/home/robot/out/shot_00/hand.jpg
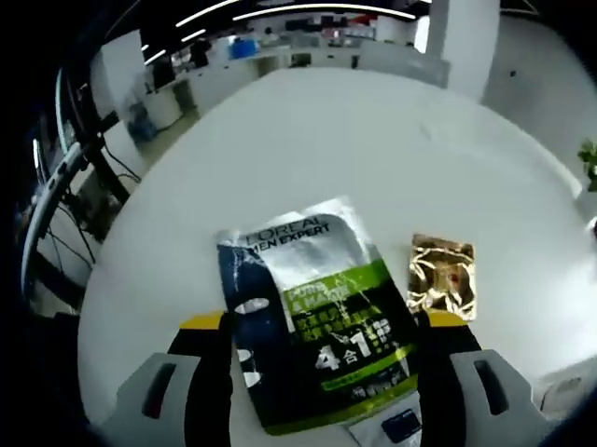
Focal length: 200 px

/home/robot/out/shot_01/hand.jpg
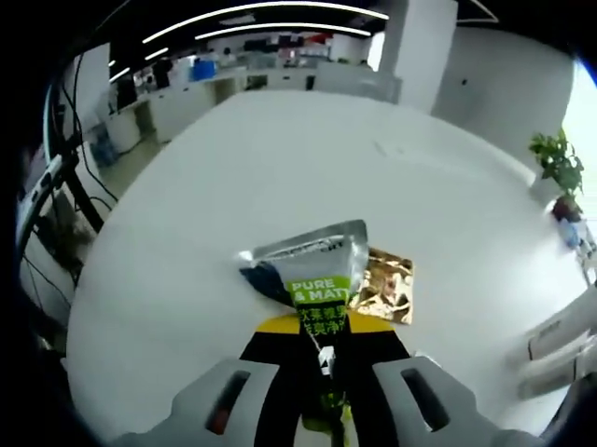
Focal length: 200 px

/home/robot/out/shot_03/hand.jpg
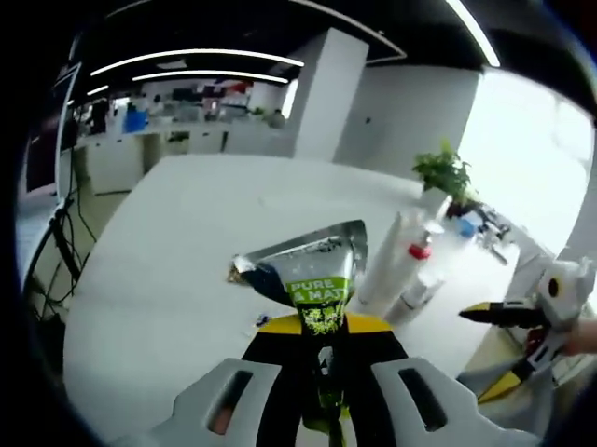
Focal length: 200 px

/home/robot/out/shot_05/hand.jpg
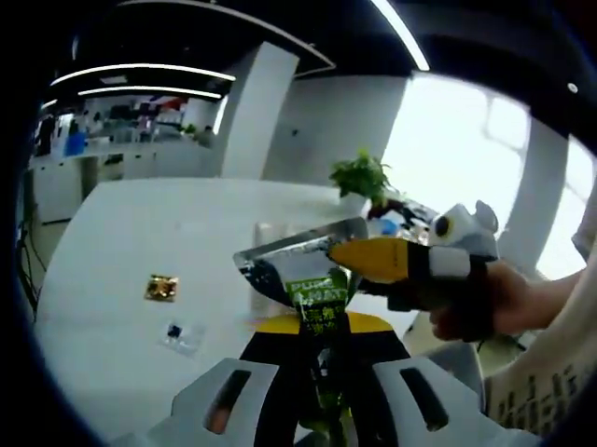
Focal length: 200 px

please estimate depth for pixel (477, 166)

155.6 cm.

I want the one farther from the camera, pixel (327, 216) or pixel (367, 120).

Pixel (367, 120).

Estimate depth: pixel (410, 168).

212.3 cm.

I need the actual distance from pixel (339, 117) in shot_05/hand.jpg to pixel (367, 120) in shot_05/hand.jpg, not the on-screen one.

46.4 cm.

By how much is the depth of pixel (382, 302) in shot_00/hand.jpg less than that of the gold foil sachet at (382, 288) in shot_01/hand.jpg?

3.4 cm.

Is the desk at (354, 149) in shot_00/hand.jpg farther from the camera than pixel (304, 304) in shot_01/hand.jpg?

Yes.

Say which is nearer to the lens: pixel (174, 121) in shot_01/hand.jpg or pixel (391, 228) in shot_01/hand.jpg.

Pixel (391, 228) in shot_01/hand.jpg.

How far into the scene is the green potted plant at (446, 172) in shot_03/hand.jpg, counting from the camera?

82.2 cm.

